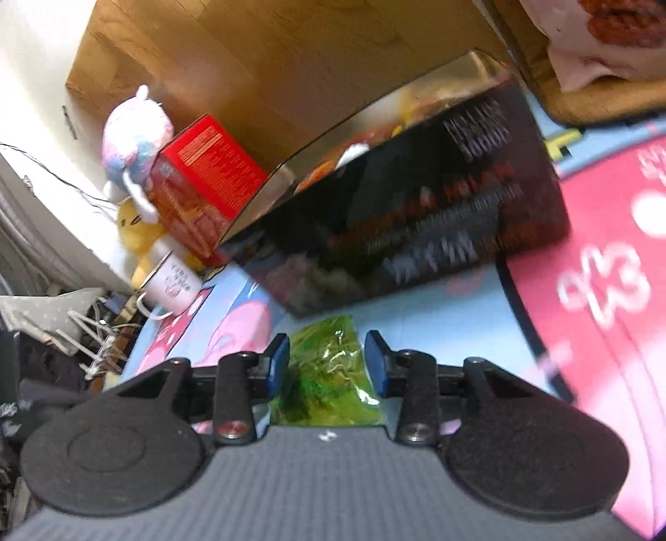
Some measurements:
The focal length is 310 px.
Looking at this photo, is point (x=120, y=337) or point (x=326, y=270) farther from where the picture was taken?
Point (x=120, y=337).

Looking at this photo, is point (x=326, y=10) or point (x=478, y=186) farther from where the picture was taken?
Point (x=326, y=10).

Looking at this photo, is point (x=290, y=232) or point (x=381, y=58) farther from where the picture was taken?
Point (x=381, y=58).

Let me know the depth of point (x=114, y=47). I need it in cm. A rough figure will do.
Roughly 34 centimeters.

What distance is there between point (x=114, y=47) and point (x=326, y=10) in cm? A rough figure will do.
Roughly 39 centimeters.

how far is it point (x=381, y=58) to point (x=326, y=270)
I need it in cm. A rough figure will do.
Roughly 27 centimeters.

